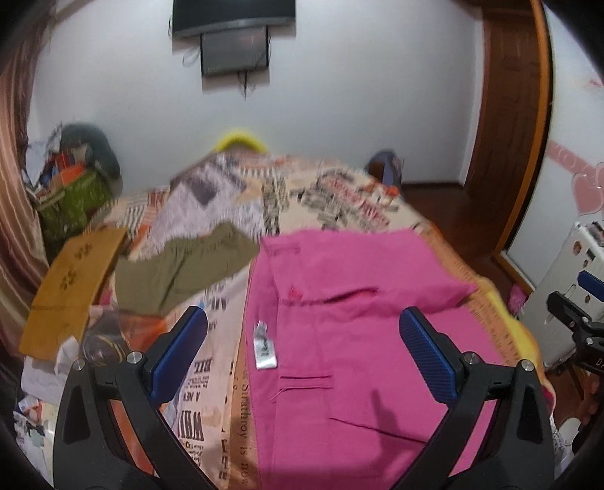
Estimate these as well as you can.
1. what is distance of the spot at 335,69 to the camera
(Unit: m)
~1.177 m.
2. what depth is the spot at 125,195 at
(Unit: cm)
~130.6 cm.
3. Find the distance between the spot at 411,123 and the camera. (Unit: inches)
~59.5 in.
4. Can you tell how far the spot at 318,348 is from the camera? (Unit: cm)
~21.4 cm.
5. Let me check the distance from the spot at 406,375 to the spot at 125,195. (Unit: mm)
~1854 mm.
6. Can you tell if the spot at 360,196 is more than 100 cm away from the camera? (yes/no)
No.
